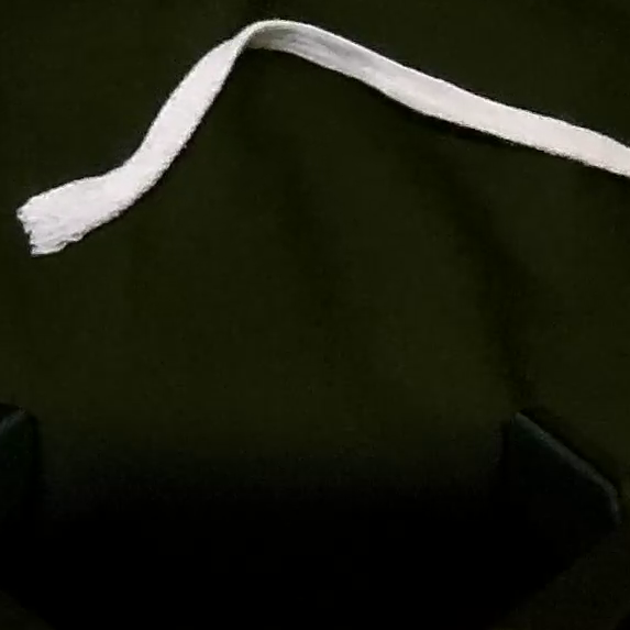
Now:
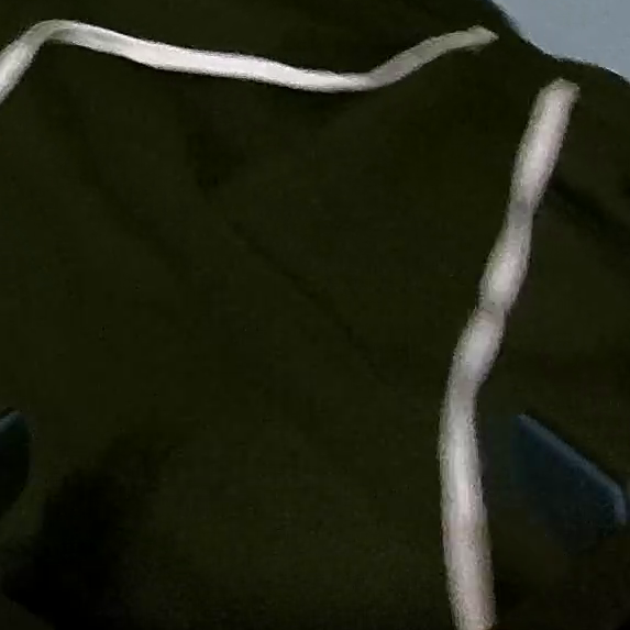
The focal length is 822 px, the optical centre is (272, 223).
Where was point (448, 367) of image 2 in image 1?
out of view
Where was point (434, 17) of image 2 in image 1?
out of view
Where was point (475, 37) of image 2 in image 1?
out of view
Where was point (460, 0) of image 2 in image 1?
out of view
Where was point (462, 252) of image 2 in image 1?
out of view
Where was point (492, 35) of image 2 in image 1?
out of view
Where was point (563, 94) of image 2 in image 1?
out of view
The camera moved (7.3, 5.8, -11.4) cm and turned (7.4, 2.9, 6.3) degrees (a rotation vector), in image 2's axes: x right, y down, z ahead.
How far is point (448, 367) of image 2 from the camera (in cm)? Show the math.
Match in image 1: out of view, so can't triangulate
Depth by eye ≈ 25.8 cm
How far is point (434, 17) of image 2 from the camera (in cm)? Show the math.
Match in image 1: out of view, so can't triangulate
Depth by eye ≈ 36.3 cm
